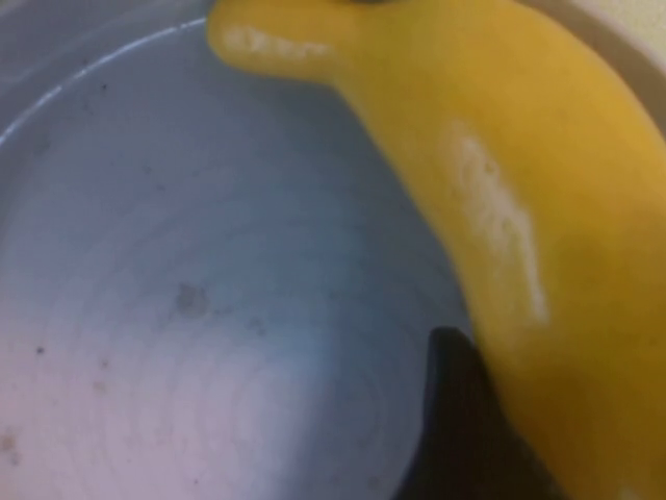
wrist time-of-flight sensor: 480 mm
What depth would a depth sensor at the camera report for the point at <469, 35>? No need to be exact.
10cm or so.
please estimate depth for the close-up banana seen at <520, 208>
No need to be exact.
About 10cm from the camera.
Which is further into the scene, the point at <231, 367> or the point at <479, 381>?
It would be the point at <231, 367>.
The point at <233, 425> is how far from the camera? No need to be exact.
14cm from the camera.
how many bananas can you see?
just one
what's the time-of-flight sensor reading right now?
the time-of-flight sensor reads 480 mm.
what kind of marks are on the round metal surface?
it has faint circular rings and a few small dark spots.
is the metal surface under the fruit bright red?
no, it's grey
